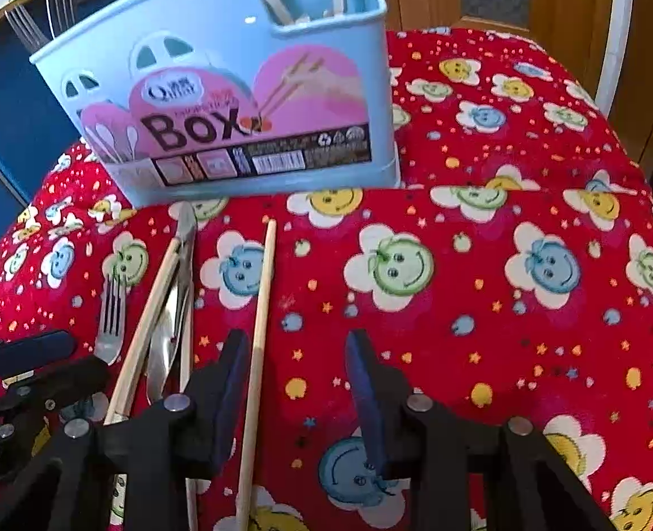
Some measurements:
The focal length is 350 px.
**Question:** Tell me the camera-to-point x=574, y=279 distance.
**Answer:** 0.130m

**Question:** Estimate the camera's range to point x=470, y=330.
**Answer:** 0.132m

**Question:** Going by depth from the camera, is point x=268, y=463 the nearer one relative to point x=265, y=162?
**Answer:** Yep

